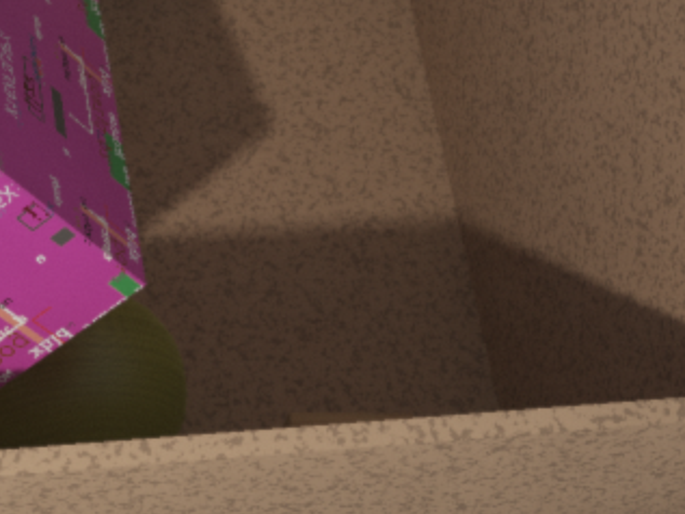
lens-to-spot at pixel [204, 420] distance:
60.2 cm
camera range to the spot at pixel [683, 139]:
47.5 cm
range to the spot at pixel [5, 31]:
43.4 cm
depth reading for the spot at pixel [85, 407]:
51.3 cm
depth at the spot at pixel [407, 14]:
71.1 cm
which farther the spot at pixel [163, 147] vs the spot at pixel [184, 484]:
The spot at pixel [163, 147]
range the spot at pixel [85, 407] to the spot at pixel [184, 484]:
14.1 cm
